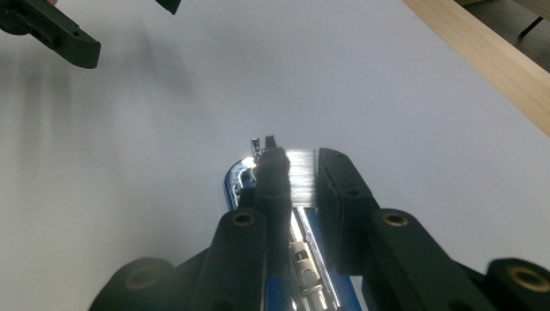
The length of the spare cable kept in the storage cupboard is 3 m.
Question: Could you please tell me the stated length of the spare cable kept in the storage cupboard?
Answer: The stated length of the spare cable is 3 m.

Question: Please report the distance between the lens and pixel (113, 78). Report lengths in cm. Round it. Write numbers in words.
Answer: Twenty-seven centimetres.

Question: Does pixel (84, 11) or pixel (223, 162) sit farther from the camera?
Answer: Pixel (84, 11).

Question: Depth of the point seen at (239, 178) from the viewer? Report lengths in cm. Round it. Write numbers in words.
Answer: Nineteen centimetres.

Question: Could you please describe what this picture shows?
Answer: A black gripper is positioned around a shiny blue and silver object on a pale surface, with a light wooden edge at the upper right.

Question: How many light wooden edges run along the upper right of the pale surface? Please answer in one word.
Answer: One

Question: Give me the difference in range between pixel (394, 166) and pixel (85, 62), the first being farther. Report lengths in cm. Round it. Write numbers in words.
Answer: Five centimetres.

